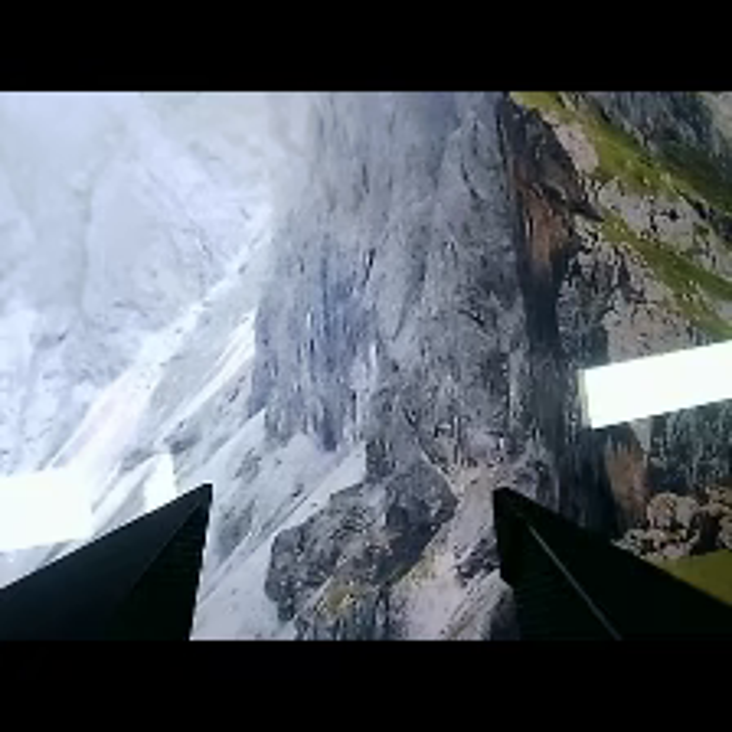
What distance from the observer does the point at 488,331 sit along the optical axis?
435 mm

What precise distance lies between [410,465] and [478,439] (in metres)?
0.042

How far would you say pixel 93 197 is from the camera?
0.382 metres

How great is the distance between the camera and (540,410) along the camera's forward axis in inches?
17.62

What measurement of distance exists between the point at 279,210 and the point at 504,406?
165 mm

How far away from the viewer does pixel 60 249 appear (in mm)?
381

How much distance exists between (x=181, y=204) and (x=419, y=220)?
4.89 inches

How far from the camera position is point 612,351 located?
454 mm

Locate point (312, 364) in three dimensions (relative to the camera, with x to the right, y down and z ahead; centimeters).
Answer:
(-1.6, -0.7, 41.5)

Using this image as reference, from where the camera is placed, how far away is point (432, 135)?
413 millimetres

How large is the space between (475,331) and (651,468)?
0.460 ft

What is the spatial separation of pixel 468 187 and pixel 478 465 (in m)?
0.153

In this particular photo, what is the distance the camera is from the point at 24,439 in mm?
386

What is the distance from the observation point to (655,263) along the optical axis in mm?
455

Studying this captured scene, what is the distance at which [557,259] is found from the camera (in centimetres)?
43.9

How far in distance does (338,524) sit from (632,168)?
0.259 meters

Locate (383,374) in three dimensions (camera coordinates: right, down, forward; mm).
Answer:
(23, -2, 424)

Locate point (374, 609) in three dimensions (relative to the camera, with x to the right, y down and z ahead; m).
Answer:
(0.018, 0.129, 0.439)
